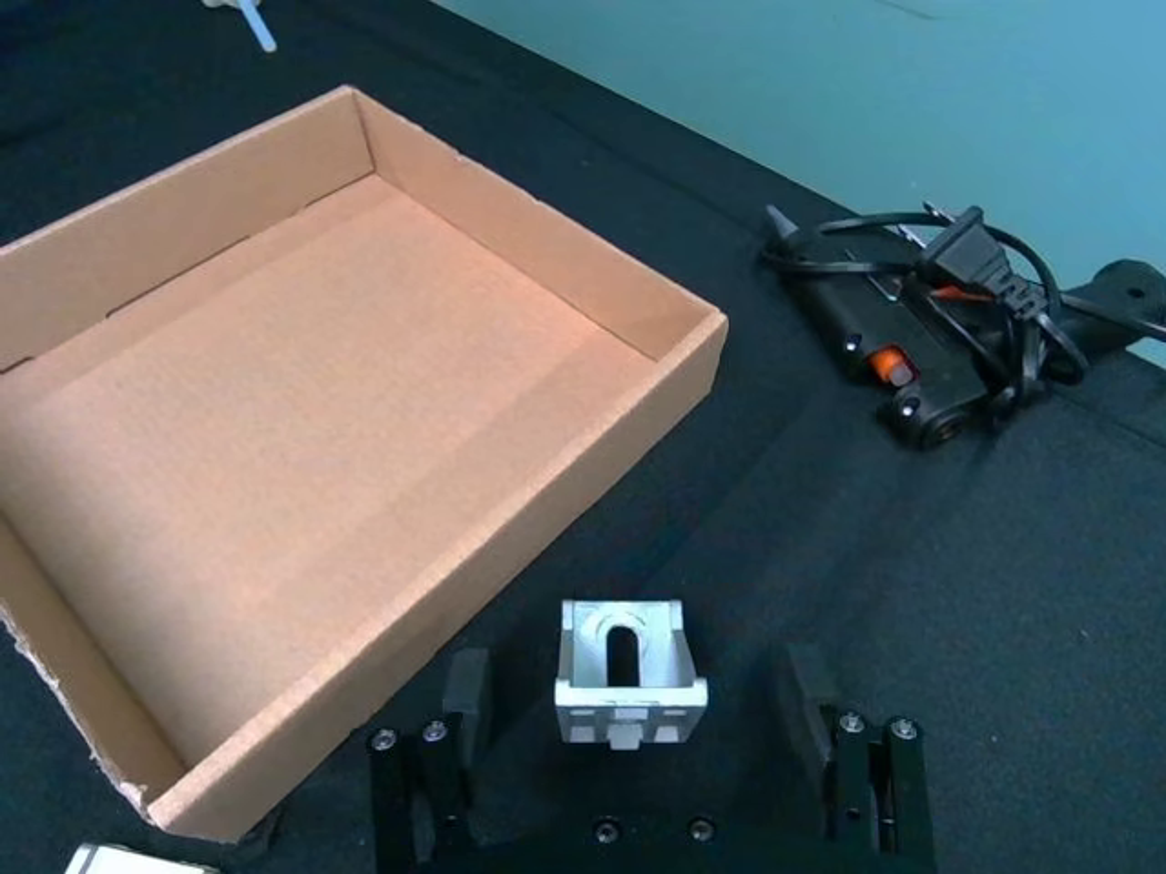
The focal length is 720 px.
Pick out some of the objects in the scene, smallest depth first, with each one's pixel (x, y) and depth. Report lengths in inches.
white object: [669, 700]; 5.8 in
brown cardboard box: [286, 406]; 10.1 in

